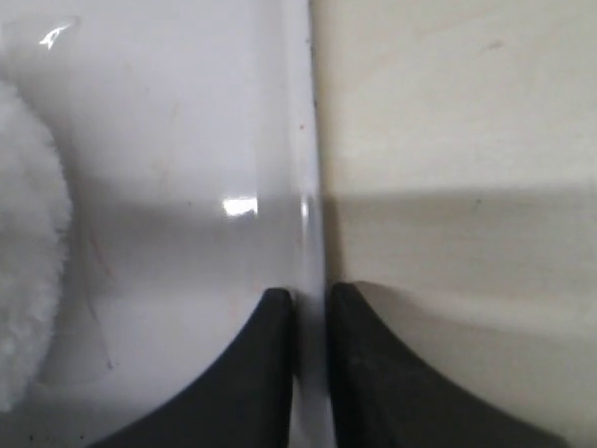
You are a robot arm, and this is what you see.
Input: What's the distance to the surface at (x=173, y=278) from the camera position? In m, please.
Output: 0.137
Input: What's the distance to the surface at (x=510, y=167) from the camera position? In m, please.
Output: 0.113
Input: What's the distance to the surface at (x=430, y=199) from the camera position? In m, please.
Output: 0.119
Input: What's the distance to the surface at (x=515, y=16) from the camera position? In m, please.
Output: 0.112
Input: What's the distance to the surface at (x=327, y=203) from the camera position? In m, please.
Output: 0.126
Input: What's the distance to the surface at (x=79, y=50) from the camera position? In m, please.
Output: 0.142
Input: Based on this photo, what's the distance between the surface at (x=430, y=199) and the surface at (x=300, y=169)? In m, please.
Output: 0.033
